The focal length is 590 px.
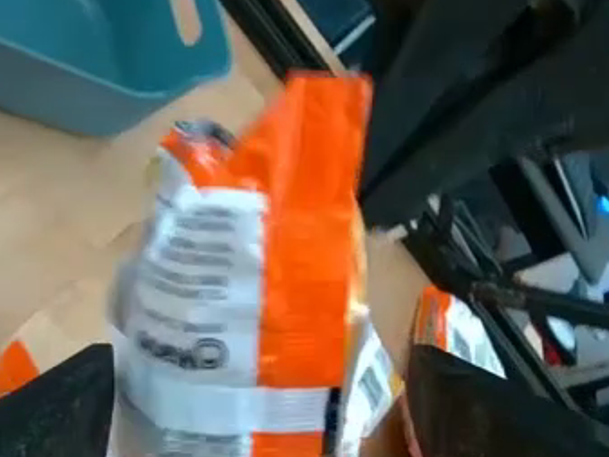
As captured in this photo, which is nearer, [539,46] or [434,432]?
[434,432]

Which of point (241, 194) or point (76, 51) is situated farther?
point (76, 51)

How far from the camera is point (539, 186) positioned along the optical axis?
936 mm

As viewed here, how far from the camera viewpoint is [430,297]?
0.535m

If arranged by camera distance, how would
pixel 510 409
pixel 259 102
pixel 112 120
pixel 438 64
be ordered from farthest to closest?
pixel 259 102, pixel 112 120, pixel 438 64, pixel 510 409

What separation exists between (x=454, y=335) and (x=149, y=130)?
290mm

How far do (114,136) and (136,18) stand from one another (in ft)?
0.271

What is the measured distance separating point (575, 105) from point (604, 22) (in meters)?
0.016

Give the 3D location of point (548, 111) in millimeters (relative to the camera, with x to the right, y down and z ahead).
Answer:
(50, -24, 133)

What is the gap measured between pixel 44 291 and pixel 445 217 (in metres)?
0.436

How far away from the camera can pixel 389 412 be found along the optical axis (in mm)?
420

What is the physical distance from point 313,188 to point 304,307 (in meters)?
0.019

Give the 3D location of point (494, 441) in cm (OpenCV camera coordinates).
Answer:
(2.5, 2.9, 8.3)

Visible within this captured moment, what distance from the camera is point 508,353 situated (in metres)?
0.622

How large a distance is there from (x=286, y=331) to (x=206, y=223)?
2.2 centimetres

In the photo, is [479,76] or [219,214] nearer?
[219,214]

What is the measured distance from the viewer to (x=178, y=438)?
0.097 meters

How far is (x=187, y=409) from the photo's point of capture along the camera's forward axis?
0.315 ft

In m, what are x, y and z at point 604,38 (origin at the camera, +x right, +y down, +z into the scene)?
(0.058, -0.037, 0.130)

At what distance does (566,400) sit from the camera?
676 millimetres

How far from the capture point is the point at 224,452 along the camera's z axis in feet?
0.319

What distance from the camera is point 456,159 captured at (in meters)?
0.133

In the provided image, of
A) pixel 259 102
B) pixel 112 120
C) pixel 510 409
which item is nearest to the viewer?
pixel 510 409
